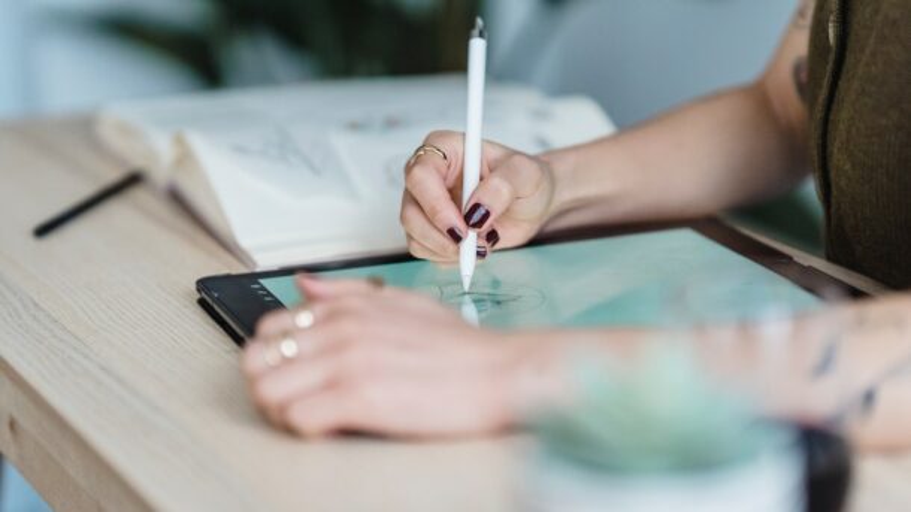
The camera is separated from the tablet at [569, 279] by 118 cm.
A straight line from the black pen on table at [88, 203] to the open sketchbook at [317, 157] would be 16 cm long.
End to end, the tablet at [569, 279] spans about 38 cm.
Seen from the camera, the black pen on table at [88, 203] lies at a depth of 137 cm.
